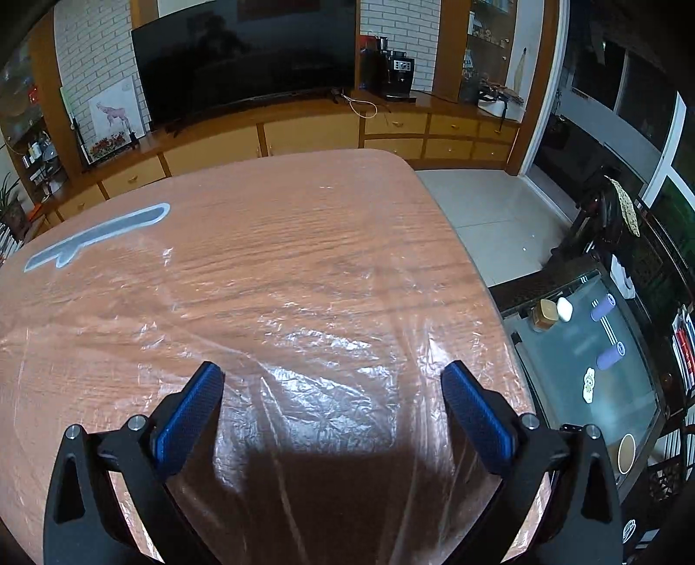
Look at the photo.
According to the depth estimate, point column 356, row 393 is 10.5 centimeters from the camera.
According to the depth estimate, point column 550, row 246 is 125.3 centimeters from the camera.
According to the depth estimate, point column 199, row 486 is 7.8 centimeters from the camera.
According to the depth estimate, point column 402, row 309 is 12.8 centimeters from the camera.
